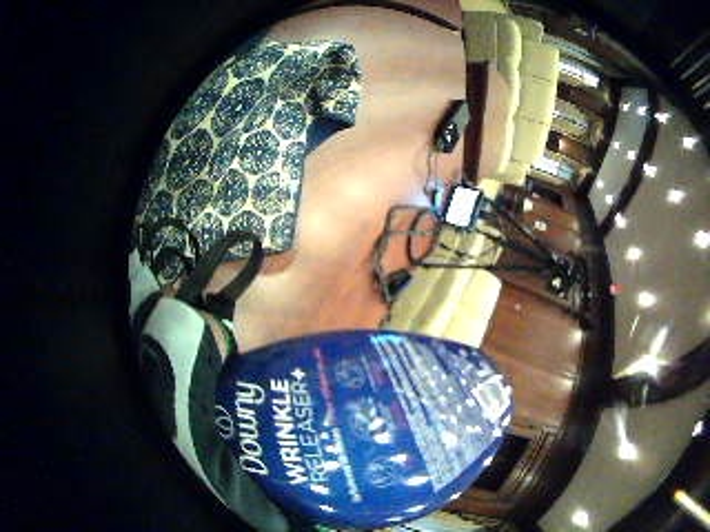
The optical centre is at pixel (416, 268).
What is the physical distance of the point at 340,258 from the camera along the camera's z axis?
0.231 m

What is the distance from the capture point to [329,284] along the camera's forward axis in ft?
0.754
